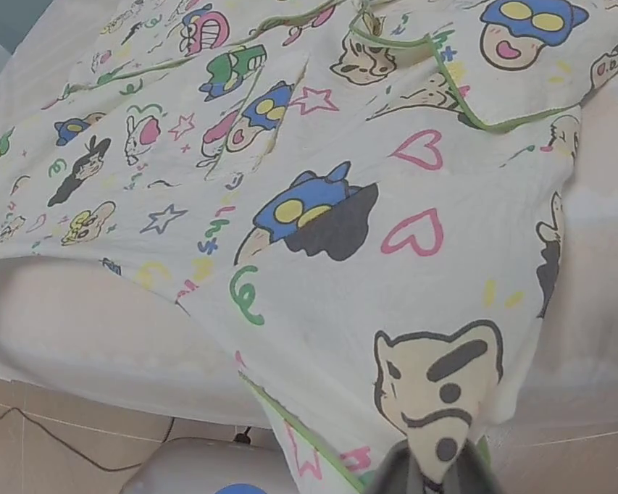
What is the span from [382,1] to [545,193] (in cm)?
19.6

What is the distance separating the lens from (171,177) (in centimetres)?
22.5

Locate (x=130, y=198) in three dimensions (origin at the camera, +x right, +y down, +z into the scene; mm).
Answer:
(-112, -29, 232)

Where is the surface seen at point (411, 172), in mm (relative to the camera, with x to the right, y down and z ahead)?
(36, -28, 132)

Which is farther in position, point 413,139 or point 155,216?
point 155,216

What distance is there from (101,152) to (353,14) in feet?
0.691

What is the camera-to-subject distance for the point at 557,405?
0.130m

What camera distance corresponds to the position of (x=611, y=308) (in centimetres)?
11.4

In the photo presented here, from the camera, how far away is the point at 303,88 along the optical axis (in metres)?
0.200

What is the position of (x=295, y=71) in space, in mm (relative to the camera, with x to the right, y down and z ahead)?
(-11, -104, 216)

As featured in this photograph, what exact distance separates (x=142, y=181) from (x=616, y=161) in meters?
0.265

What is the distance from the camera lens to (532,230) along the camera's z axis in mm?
109

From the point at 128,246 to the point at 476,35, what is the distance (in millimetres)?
206

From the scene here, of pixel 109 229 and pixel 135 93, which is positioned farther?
pixel 135 93

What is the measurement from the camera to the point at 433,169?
12.9 centimetres

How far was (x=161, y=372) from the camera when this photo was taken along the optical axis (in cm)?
22.1

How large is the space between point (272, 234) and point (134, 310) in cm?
12.8

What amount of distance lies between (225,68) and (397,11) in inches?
5.05

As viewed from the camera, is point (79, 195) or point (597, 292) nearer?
point (597, 292)

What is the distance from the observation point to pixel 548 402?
131mm

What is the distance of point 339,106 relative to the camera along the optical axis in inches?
7.20

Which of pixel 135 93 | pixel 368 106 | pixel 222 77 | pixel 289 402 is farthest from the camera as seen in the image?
pixel 135 93

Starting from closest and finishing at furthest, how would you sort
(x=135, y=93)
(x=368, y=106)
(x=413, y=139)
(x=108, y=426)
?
(x=413, y=139), (x=368, y=106), (x=135, y=93), (x=108, y=426)
